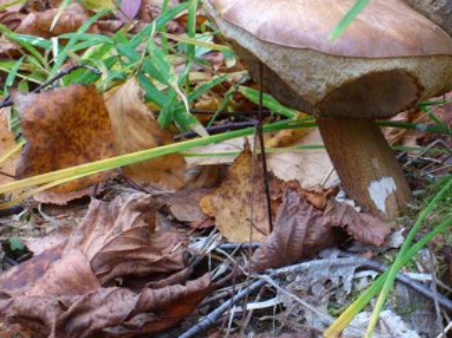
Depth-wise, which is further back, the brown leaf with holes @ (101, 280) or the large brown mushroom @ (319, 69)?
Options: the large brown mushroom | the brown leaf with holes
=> the brown leaf with holes
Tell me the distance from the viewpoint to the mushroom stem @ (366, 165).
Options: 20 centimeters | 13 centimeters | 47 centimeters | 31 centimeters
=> 47 centimeters
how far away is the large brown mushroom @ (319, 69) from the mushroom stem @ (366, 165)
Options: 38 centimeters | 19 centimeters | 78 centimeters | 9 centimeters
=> 9 centimeters
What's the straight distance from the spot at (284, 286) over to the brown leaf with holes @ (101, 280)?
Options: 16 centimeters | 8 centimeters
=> 8 centimeters
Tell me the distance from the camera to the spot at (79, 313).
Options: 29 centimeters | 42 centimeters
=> 42 centimeters
